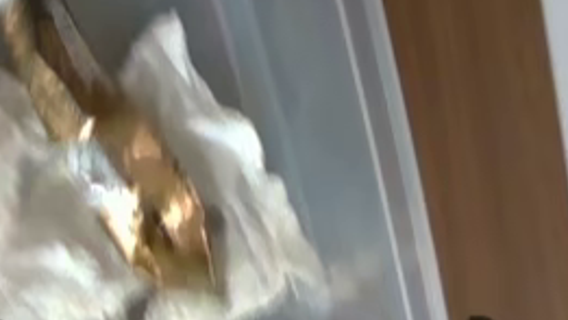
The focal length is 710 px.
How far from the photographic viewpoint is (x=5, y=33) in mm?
266

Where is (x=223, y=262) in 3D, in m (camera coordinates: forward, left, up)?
(0.312, 0.027, -0.044)

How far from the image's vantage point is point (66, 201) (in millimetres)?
274

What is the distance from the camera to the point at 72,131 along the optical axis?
26.6cm

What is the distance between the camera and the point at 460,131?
0.413m

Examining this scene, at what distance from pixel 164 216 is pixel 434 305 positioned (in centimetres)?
11.1

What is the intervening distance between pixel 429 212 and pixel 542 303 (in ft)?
0.376

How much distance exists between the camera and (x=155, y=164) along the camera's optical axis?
0.922 feet

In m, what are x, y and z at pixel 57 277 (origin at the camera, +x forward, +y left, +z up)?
(0.280, 0.090, -0.047)

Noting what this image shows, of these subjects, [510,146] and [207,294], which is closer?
[207,294]

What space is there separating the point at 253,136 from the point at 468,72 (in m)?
0.163

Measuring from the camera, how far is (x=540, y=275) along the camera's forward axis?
0.459 m

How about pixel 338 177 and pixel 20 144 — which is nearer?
pixel 20 144

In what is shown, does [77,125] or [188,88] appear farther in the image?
[188,88]

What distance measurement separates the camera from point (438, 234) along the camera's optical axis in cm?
41.3

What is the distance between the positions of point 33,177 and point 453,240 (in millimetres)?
249

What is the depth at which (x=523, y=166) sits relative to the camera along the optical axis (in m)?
0.442

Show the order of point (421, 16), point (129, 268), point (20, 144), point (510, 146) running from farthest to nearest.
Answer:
1. point (510, 146)
2. point (421, 16)
3. point (129, 268)
4. point (20, 144)

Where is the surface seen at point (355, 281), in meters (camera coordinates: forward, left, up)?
(0.319, -0.031, -0.053)

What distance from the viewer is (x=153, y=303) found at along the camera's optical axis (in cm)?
30.4

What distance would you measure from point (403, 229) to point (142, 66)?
0.400 ft

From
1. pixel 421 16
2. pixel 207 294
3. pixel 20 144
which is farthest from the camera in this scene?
pixel 421 16

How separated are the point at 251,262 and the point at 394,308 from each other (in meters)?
0.068
